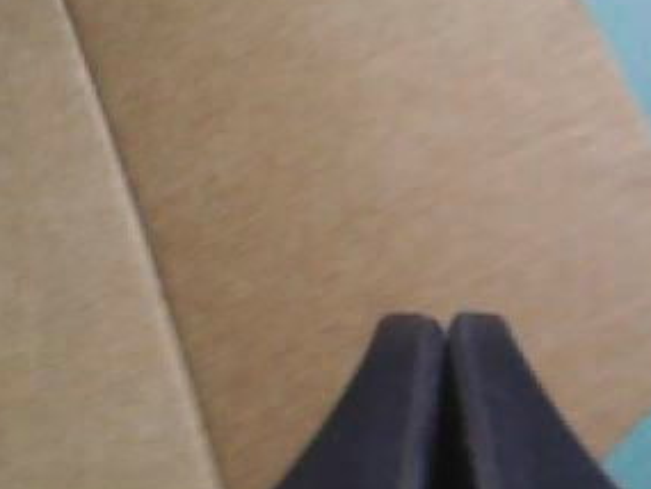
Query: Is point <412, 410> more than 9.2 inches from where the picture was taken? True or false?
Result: false
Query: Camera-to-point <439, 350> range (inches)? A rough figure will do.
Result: 4 inches
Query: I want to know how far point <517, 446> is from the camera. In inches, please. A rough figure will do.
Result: 4 inches
